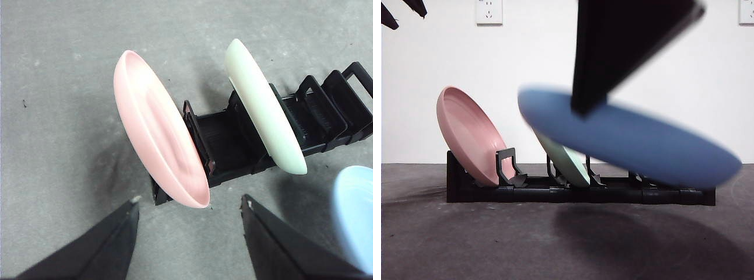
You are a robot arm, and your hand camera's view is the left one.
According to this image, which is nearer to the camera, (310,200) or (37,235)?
(37,235)

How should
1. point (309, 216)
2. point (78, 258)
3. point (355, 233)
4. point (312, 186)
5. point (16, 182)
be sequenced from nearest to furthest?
point (78, 258), point (355, 233), point (16, 182), point (309, 216), point (312, 186)

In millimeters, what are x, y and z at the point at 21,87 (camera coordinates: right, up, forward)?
(-270, 84, 425)

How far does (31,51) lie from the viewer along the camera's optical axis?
46.3 centimetres

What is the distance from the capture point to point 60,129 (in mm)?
402

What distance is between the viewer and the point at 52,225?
13.30 inches

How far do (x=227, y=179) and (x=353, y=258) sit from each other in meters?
0.180

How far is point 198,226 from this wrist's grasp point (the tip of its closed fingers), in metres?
0.261

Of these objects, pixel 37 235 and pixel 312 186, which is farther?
pixel 312 186

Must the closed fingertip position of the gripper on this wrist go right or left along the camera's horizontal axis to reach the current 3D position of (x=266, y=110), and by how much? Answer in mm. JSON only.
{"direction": "right", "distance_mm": 76}

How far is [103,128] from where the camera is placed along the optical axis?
0.414 metres

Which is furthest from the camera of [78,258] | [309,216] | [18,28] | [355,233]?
[18,28]

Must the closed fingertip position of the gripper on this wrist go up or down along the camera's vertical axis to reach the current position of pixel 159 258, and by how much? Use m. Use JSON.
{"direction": "down", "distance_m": 0.122}

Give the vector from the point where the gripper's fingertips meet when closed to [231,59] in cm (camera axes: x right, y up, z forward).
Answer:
(4.6, 12.3, 18.3)

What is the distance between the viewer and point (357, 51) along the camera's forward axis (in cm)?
61.3

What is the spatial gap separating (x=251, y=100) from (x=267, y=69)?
28.9cm

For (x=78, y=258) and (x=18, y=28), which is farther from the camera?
(x=18, y=28)

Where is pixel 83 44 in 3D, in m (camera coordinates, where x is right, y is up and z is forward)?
(-0.198, 0.177, 0.490)

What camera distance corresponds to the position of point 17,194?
0.349 meters

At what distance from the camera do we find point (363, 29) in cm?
66.0

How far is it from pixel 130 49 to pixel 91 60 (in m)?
0.076

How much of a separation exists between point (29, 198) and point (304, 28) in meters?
0.643

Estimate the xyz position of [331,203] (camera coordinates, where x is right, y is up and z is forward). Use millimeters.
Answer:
(178, -80, 336)

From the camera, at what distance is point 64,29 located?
0.499 m

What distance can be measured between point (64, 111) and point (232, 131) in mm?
270

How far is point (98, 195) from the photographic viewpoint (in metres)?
0.365

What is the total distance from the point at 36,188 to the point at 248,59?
0.315 meters
